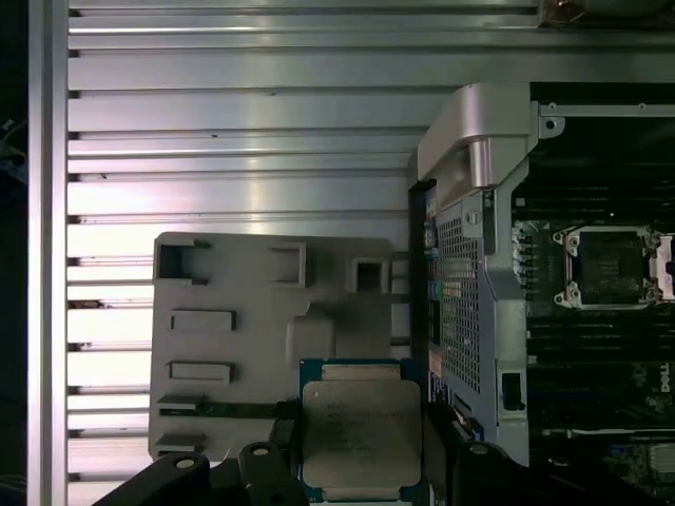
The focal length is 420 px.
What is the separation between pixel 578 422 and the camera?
1.031 ft

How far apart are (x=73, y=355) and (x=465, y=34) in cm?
47.9

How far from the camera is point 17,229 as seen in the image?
1.168 metres

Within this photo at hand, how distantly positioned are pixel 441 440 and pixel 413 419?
0.024m

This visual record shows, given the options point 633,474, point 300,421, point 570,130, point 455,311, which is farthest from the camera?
point 633,474

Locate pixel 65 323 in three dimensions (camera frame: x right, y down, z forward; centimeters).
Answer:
(-25.2, 6.0, 38.3)

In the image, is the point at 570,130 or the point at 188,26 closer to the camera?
the point at 570,130

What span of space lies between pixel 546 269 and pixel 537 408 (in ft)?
0.397

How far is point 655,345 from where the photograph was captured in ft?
1.220

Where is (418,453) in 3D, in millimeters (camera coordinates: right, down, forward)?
(28, 68, 144)

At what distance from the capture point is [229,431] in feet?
1.234

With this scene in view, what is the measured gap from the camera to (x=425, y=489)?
14.5 centimetres

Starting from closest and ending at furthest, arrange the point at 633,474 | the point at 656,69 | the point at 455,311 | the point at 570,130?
the point at 570,130
the point at 455,311
the point at 633,474
the point at 656,69

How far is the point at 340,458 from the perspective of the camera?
0.143m

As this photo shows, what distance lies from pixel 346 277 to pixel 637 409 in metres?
0.262

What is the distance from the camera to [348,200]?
1.282 feet

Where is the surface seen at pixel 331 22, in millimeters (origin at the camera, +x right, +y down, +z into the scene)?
(-5, -226, 397)

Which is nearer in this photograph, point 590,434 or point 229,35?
point 590,434

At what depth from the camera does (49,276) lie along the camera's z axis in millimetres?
385

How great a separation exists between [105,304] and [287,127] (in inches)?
9.32

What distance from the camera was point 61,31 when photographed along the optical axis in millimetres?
390

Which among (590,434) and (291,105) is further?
(291,105)

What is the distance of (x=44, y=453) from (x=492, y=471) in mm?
432
